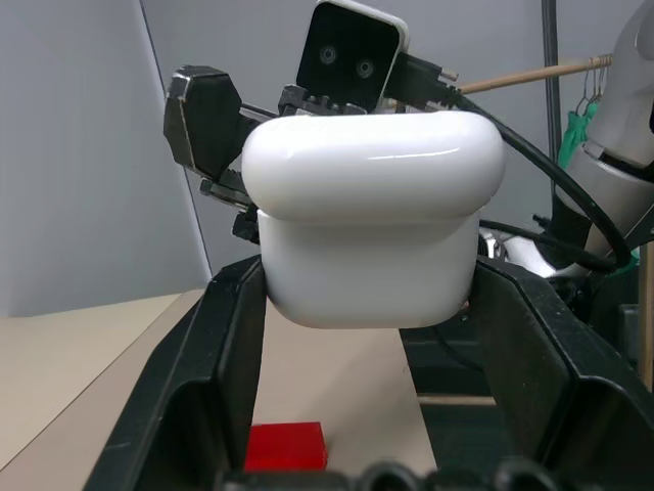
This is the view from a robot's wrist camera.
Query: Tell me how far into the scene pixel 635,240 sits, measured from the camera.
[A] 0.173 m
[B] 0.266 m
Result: B
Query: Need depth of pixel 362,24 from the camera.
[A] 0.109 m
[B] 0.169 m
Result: B
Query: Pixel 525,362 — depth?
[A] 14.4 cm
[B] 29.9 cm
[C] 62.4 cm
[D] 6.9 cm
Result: D
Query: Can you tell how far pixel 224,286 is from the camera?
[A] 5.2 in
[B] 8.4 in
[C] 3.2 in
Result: C
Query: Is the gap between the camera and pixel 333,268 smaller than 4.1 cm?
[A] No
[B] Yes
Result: A
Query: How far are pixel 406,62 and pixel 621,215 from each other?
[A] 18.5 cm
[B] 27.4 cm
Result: A
